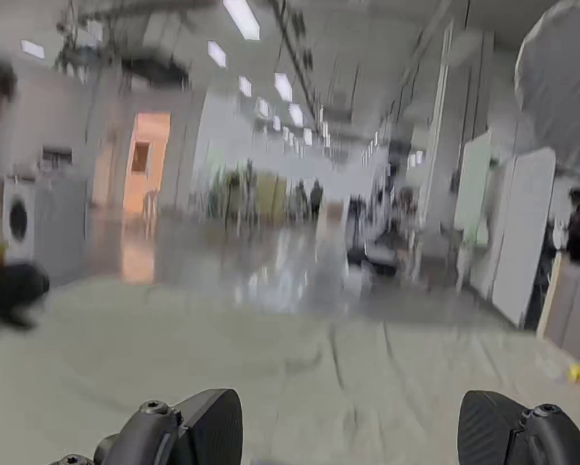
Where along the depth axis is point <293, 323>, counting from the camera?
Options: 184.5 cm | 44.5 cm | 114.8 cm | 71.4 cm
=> 114.8 cm
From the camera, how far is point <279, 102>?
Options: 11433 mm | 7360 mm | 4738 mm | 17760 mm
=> 7360 mm
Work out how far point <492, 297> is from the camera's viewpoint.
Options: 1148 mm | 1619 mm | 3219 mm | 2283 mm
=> 3219 mm
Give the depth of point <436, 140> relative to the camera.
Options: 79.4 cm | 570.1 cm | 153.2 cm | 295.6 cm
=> 570.1 cm
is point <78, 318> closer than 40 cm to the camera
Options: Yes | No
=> No
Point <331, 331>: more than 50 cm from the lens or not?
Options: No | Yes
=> Yes
